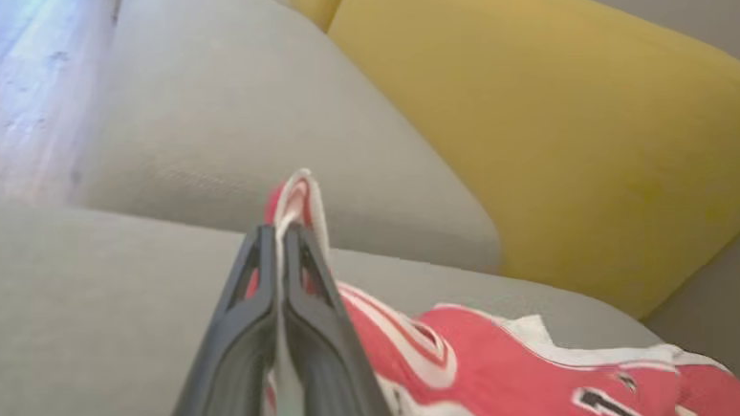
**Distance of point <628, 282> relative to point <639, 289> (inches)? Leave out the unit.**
1.4

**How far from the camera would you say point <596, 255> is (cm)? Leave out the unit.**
72.2

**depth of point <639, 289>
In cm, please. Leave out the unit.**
80.5

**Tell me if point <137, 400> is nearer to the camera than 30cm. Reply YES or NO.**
YES.

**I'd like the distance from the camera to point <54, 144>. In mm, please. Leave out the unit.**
882

